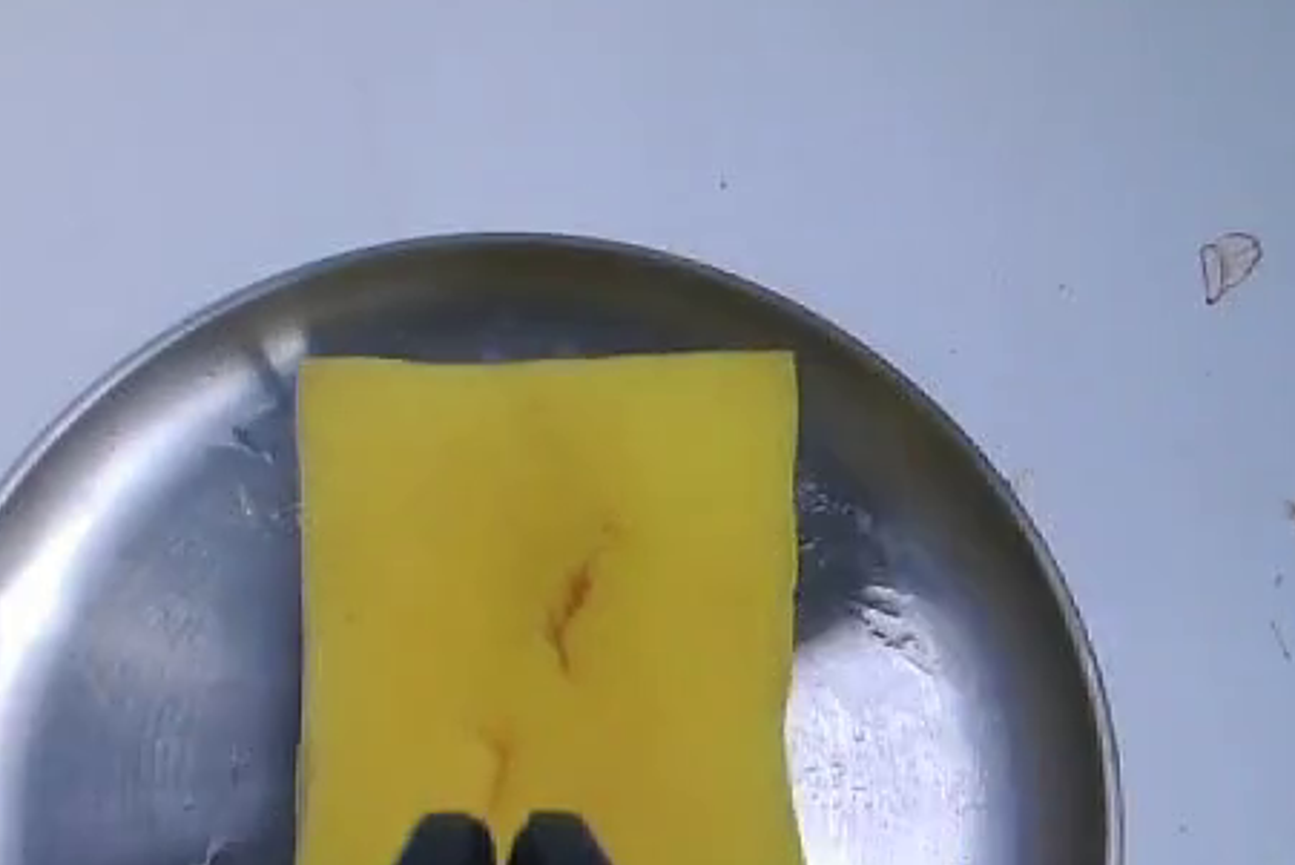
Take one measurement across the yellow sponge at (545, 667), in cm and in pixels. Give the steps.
Real size ≈ 8.9 cm
Edges: (303, 663), (791, 673)
Apparent size = √((791 − 303)² + (673 − 663)²) = 488 px
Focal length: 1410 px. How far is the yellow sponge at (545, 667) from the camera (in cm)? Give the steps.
Depth = focal length × real size / apparent size = 1410 × 8.9 / 488 = 25.7 cm
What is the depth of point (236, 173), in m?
0.375
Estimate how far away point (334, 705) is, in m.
0.254
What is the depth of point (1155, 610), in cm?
32.1
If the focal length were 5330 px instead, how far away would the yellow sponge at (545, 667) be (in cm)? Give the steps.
Depth = focal length × real size / apparent size = 5330 × 8.9 / 488 = 97.2 cm
